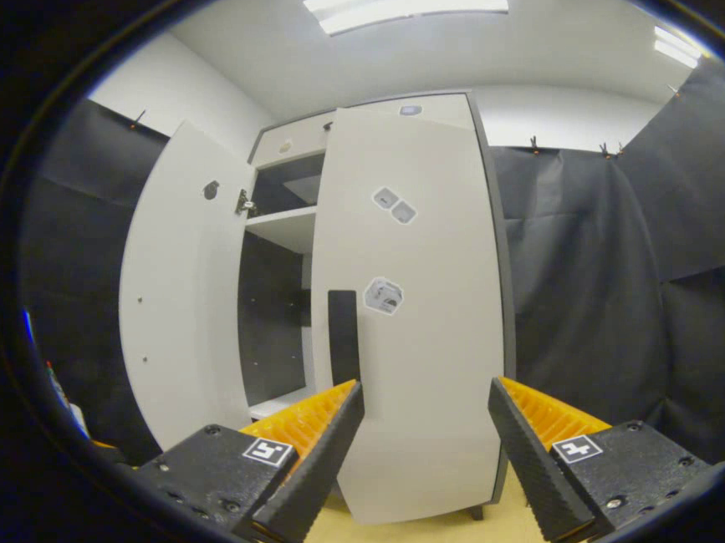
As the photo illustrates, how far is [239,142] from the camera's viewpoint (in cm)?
177.9

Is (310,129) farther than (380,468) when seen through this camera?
Yes

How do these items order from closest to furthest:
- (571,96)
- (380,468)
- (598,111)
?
(380,468) → (598,111) → (571,96)

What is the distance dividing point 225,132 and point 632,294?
8.783 feet

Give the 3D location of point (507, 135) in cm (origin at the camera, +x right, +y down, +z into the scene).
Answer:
(66.8, -78.2, 102.3)

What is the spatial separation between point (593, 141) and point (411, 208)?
1338 millimetres

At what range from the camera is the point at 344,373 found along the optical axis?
1.026 ft

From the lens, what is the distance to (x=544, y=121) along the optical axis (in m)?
0.972

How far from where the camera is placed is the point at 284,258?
69.7 cm

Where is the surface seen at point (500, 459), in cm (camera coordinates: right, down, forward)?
(18.1, 31.6, 26.0)

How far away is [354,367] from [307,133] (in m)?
0.567

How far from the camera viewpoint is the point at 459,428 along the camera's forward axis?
0.948ft

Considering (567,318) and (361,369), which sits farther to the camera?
(567,318)

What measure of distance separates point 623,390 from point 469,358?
0.906m

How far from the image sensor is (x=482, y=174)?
0.360 m

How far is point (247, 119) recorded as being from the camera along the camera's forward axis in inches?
70.41

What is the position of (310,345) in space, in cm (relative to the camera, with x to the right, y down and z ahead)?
(-15.2, 23.1, 71.8)

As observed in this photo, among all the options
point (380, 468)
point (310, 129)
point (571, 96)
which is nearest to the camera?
point (380, 468)

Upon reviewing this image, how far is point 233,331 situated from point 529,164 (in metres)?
1.265

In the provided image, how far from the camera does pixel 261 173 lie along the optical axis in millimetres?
586

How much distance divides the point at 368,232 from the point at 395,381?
0.231m

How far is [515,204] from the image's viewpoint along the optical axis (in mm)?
890

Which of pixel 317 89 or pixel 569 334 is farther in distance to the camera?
pixel 317 89
